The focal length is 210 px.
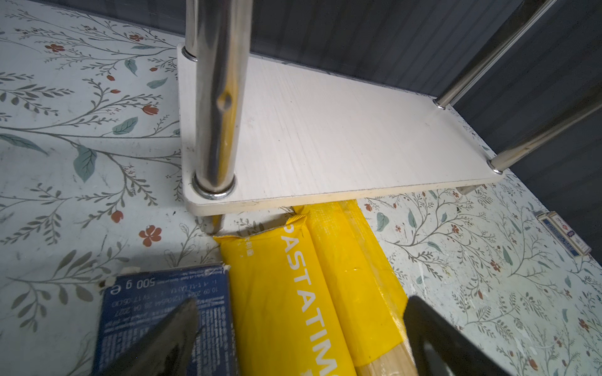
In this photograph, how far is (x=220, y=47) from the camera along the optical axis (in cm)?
7.9

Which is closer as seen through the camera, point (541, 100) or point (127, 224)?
point (127, 224)

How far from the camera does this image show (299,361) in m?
0.145

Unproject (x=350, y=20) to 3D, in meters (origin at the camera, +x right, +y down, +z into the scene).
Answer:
(0.107, -0.340, 0.457)

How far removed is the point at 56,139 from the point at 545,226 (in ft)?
2.665

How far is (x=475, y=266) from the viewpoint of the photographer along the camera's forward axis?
0.309 m

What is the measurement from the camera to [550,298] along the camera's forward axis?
33.5 cm

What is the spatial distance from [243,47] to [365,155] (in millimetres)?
187

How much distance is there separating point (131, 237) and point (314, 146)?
17.8cm

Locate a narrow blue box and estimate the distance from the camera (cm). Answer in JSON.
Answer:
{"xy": [162, 293], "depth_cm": 13.3}

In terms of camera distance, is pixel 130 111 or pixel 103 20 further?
pixel 103 20

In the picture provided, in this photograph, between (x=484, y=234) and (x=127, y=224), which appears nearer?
(x=127, y=224)

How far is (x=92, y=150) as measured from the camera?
19.8 cm

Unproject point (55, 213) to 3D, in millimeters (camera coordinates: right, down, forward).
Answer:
(-190, 19, 163)

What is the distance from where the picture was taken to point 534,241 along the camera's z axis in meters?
0.413

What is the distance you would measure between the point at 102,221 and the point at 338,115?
0.256 m

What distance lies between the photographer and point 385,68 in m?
0.583

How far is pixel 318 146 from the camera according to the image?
8.67 inches
